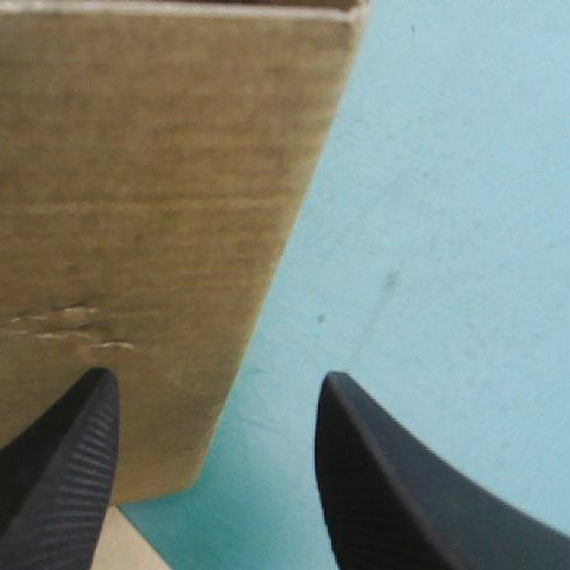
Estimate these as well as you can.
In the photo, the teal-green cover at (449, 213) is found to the right of the gripper.
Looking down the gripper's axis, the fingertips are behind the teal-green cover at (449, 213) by 17.4 centimetres.
